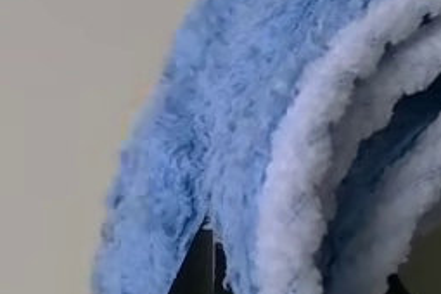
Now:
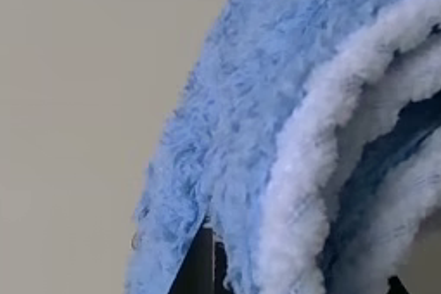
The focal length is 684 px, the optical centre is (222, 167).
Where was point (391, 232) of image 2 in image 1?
moved
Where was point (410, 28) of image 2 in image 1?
moved
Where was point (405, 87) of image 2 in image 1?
moved
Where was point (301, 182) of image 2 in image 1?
moved
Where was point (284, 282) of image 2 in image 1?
moved
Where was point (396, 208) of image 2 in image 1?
moved
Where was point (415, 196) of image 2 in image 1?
moved
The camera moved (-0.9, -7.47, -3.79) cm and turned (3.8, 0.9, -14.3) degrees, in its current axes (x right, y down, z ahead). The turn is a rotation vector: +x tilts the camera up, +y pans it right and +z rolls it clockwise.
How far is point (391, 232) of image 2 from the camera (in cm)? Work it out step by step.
Same point in image 1: it moved, so can't triangulate
Depth ≈ 8.6 cm
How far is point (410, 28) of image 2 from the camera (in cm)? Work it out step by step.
Same point in image 1: it moved, so can't triangulate
Depth ≈ 7.6 cm
